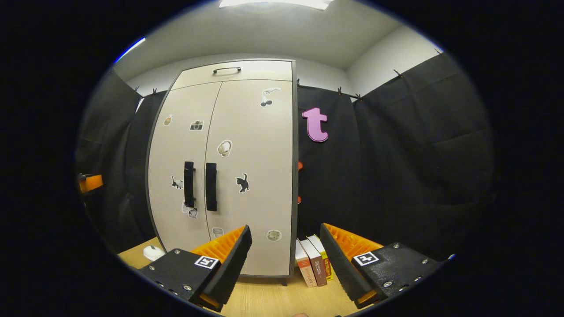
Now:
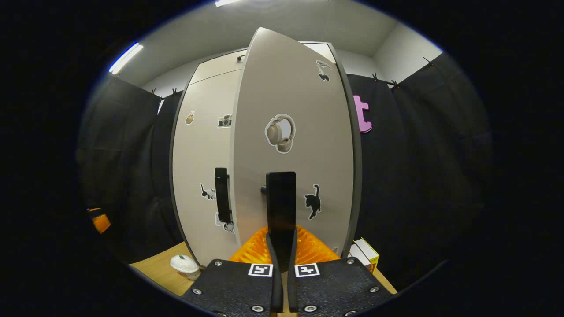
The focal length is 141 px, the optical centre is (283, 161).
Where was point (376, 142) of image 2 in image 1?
[330, 151]
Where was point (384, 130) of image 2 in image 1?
[340, 140]
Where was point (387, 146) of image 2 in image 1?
[339, 153]
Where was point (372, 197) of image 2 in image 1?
[324, 195]
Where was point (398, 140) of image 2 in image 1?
[351, 148]
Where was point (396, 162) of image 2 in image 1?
[348, 167]
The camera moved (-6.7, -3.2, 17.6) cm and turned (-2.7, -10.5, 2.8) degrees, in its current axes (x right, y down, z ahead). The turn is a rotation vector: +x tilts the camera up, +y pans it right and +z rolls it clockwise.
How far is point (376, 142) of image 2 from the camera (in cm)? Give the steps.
Match in image 1: (330, 151)
Lens distortion: too large to triangulate
Depth by eye ≈ 69.2 cm
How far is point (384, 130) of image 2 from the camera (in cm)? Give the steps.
Match in image 1: (340, 140)
Lens distortion: too large to triangulate
Depth by eye ≈ 68.7 cm
